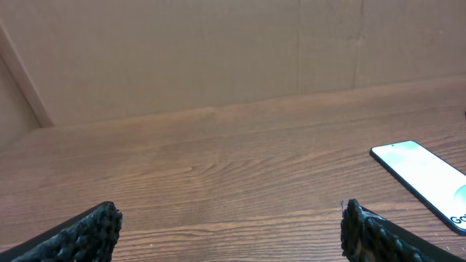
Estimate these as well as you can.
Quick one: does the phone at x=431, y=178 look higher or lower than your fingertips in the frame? Higher.
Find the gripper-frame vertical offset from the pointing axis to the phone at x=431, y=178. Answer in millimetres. 118 millimetres down.
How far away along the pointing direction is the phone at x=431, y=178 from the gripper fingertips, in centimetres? 17.8 centimetres.
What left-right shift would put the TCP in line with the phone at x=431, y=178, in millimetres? 260 millimetres to the right.
